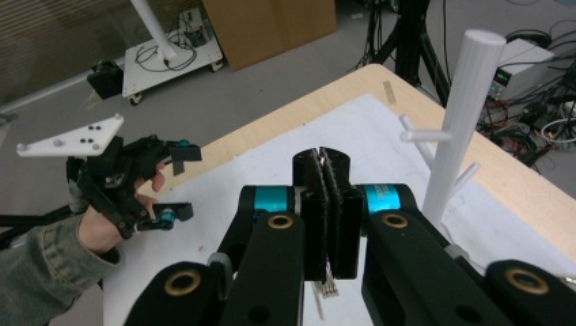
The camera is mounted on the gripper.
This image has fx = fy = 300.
the surface at (181, 253) depth (from camera): 41.7 cm
the surface at (223, 146) z distance from camera: 56.4 cm
range to the surface at (273, 22): 176.6 cm
depth order the surface at (495, 113) vs the surface at (556, 179) - farther: The surface at (495, 113)
distance from camera to the surface at (501, 82): 122.8 cm
depth at the surface at (117, 173): 33.8 cm
true distance the surface at (556, 179) to the surface at (181, 253): 126.4 cm
real distance the surface at (501, 82) to the surface at (117, 173): 145.3 cm
